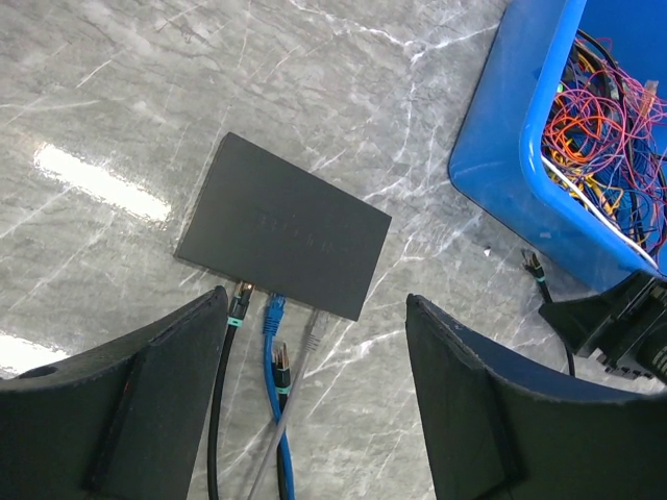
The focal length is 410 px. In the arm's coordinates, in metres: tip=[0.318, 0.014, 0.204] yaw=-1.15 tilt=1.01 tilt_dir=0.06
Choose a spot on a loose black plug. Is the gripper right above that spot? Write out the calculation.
Loose black plug: pixel (279, 357)
Going straight down, the gripper lands at: (204, 282)
Error right in the image ≈ 0.061 m
Error up in the image ≈ -0.064 m
Image right, in the arm's axes = (cos(yaw), sin(yaw)) = (cos(-1.15), sin(-1.15)) = (0.408, -0.913)
Image up, in the arm's axes = (-sin(yaw), cos(yaw)) = (0.913, 0.408)
Move = error right × image right + error up × image up = 0.061 × (0.408, -0.913) + (-0.064) × (0.913, 0.408) = (-0.034, -0.082) m
Goal = tip + move = (0.318, 0.014) + (-0.034, -0.082) = (0.284, -0.068) m
Distance to move = √((-0.034)² + (-0.082)²) = 0.089 m
Lined up (within 0.02 m)? 0.089 ≥ 0.02, so no
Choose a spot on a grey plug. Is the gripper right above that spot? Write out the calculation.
Grey plug: pixel (316, 329)
Going straight down, the gripper lands at: (204, 282)
Error right in the image ≈ 0.091 m
Error up in the image ≈ -0.041 m
Image right, in the arm's axes = (cos(yaw), sin(yaw)) = (cos(-1.15), sin(-1.15)) = (0.408, -0.913)
Image up, in the arm's axes = (-sin(yaw), cos(yaw)) = (0.913, 0.408)
Move = error right × image right + error up × image up = 0.091 × (0.408, -0.913) + (-0.041) × (0.913, 0.408) = (0.000, -0.100) m
Goal = tip + move = (0.318, 0.014) + (0.000, -0.100) = (0.318, -0.086) m
Distance to move = √(0.000² + (-0.100)²) = 0.100 m
Lined up (within 0.02 m)? 0.100 ≥ 0.02, so no
